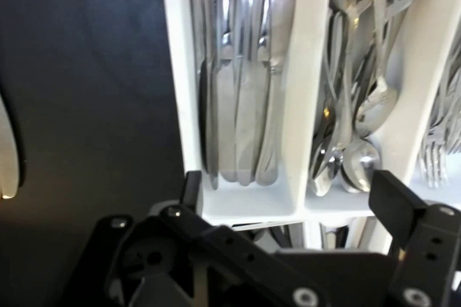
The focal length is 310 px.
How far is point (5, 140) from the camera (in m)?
0.26
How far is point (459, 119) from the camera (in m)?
0.28
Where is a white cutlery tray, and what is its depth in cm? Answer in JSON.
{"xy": [238, 205], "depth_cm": 28.9}
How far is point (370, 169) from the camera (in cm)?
29.0
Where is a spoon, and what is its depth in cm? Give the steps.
Location: (362, 161)
Endpoints: (351, 182), (370, 143)
Apparent size = √((370 - 351)² + (182 - 143)²) = 43 px
Actual size ≈ 4.0 cm
Distance from the camera = focal length × actual size / apparent size = 310 × 4.0 / 43 = 28.8 cm
